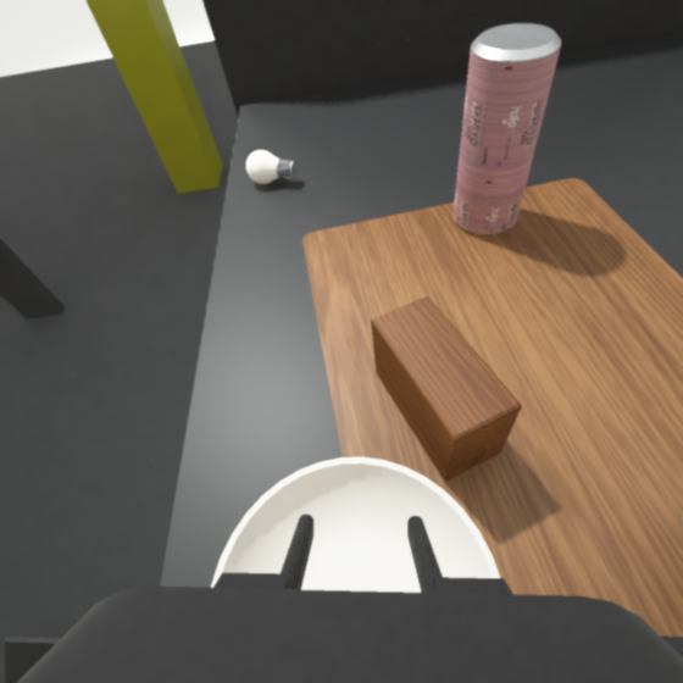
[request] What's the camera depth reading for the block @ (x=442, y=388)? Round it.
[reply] 20cm
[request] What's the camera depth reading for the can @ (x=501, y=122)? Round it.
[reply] 27cm
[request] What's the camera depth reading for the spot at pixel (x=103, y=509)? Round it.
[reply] 122cm
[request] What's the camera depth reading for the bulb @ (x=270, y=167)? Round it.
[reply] 42cm
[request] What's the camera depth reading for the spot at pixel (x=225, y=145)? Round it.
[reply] 253cm
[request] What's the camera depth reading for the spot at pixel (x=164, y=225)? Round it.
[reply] 209cm
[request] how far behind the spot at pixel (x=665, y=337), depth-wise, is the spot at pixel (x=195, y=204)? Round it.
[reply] 190cm
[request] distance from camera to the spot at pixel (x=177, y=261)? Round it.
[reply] 189cm
